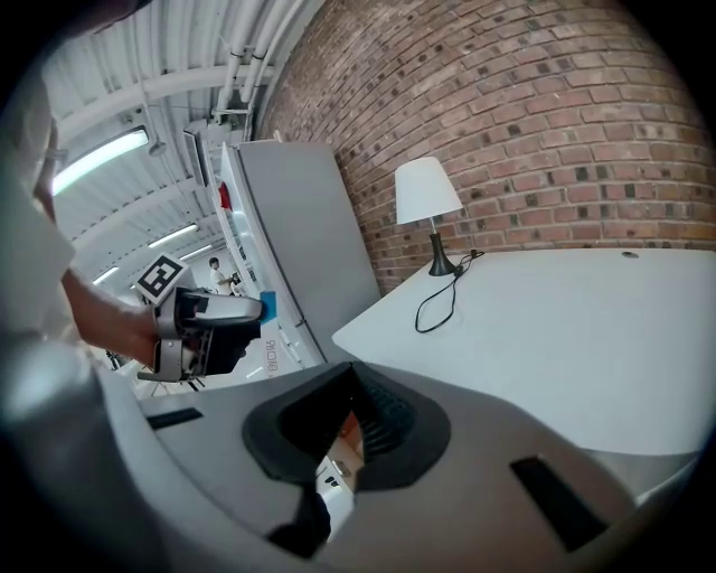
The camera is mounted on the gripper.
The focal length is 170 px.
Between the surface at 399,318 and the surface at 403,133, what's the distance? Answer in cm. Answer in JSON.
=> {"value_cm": 75.2}
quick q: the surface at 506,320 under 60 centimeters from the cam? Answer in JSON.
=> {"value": true}
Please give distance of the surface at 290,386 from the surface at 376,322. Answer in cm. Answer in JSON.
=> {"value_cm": 36.1}
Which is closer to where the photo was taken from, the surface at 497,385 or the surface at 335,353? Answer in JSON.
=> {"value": "surface at 497,385"}
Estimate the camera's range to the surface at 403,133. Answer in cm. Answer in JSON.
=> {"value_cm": 57.7}
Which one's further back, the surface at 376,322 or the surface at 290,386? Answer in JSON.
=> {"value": "surface at 376,322"}
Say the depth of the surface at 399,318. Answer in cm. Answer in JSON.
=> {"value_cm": 40.0}
